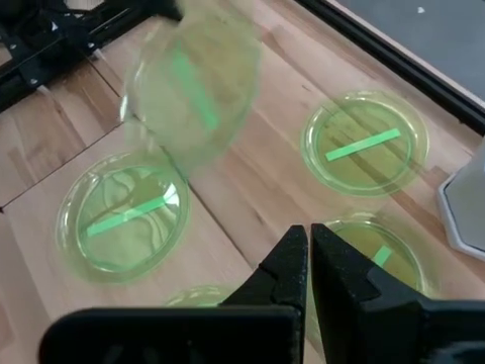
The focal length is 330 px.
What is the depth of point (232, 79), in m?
0.500
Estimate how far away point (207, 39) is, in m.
0.541
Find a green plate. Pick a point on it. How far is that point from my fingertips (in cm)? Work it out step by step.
Where the fingertips would meet: at (308, 238), depth ≈ 10.9 cm
Green plate: at (365, 140), depth ≈ 43.0 cm
Forward = object depth - fingertip depth = 43.0 - 10.9 = 32.1 cm
Right of the fingertips ≈ 10.5 cm
Down from the fingertips ≈ -7.4 cm
Distance = sqrt(forward^2 + right^2 + down^2) = sqrt(32.1^2 + 10.5^2 + (-7.4)^2) = 34.6 cm
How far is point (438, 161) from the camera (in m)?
0.404
